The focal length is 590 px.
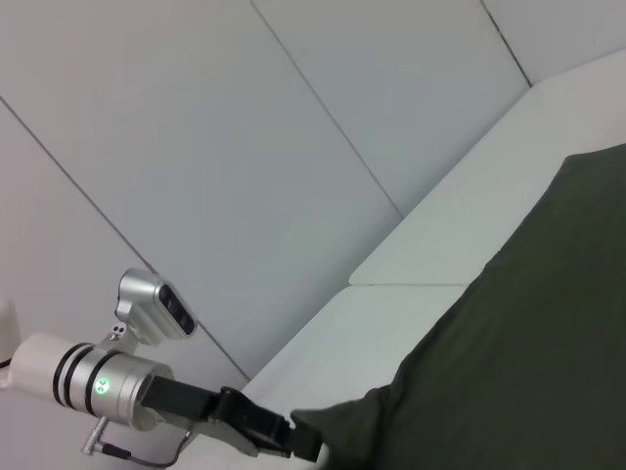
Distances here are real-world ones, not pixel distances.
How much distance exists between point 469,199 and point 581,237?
302 millimetres

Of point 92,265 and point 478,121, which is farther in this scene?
point 478,121

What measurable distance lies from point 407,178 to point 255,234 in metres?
0.308

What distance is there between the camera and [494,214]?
0.805 m

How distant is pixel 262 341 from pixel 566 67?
73.8 centimetres

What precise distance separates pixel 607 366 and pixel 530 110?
71.5 cm

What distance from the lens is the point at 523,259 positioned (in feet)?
2.155

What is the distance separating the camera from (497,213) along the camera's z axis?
803mm

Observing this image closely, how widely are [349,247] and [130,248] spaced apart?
36.5cm

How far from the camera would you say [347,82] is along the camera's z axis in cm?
101.0

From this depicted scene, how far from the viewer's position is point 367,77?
102.6cm

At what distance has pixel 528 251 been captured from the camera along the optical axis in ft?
2.182

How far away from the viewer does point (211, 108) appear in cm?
90.9

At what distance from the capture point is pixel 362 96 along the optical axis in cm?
102.4

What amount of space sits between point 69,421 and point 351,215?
1.750ft

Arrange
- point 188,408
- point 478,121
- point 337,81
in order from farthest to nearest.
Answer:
point 478,121
point 337,81
point 188,408

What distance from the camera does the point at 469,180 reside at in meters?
0.980

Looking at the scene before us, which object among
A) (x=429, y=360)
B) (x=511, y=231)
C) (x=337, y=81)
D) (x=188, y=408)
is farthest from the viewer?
(x=337, y=81)

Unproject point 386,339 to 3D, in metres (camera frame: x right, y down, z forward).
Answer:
(0.082, 0.123, 0.713)

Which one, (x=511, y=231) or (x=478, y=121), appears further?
(x=478, y=121)

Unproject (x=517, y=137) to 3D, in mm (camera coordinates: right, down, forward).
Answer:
(333, -166, 997)

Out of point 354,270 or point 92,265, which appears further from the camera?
point 354,270

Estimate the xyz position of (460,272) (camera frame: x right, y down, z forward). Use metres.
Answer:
(0.175, 0.044, 0.731)
